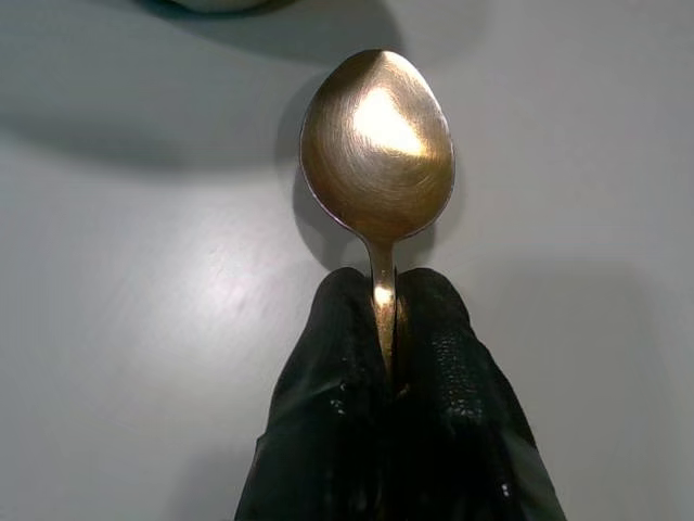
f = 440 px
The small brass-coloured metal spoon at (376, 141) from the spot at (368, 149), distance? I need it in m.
0.003 meters.

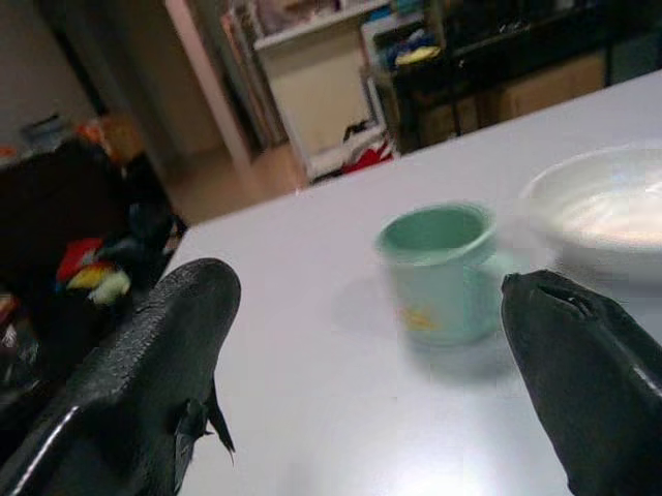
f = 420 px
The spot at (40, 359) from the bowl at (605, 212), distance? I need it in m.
1.175 meters.

